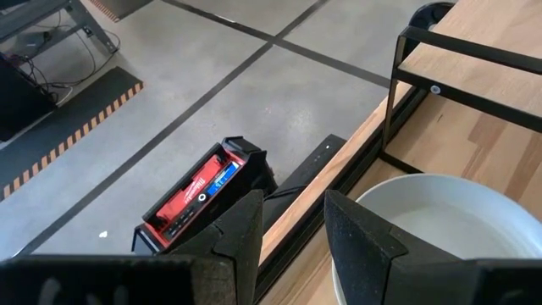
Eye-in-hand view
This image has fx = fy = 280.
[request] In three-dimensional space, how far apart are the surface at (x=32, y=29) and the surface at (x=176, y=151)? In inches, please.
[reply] The distance is about 76.8 in.
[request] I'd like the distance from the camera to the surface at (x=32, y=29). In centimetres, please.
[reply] That's 231.2 cm.
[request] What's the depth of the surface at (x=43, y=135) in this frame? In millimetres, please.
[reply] The camera is 1975 mm from the surface at (x=43, y=135).
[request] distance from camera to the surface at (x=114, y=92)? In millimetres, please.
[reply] 2071 mm from the camera.
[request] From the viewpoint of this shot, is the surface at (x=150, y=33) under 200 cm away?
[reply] no
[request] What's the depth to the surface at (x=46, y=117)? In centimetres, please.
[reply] I'd estimate 209.3 cm.
